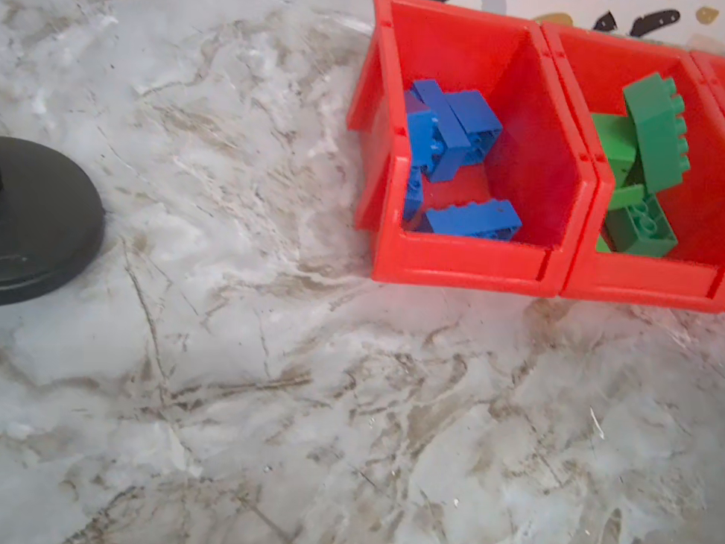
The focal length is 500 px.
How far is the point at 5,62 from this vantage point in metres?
0.338

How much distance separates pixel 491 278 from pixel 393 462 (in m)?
0.121

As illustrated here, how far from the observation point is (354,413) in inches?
10.86

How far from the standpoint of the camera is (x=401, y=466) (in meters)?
0.268

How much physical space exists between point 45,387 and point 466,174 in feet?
1.050

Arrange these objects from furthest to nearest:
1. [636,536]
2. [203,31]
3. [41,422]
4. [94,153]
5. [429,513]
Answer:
[203,31], [94,153], [636,536], [429,513], [41,422]

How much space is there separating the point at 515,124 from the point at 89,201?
28.8 centimetres

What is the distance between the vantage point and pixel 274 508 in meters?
0.235

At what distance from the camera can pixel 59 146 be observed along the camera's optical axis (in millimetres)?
314

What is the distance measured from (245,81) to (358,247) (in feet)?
0.525

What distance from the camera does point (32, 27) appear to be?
1.189ft

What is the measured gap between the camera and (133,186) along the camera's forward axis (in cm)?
31.3

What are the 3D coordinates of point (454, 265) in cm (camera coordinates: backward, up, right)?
(-31.2, 0.1, 5.2)

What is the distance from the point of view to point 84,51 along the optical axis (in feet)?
1.198

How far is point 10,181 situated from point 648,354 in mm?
412

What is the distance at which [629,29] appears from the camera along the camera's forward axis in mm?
621

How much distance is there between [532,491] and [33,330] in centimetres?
28.7

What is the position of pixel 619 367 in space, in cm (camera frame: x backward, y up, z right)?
(-35.2, -6.2, 16.5)

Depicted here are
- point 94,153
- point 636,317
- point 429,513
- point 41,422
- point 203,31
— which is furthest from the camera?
point 203,31

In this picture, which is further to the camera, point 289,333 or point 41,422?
point 289,333

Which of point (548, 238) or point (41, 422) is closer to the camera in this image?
point (41, 422)

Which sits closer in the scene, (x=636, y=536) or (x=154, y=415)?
(x=154, y=415)

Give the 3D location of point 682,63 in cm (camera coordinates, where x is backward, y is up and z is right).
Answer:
(-41.9, 13.4, 22.3)
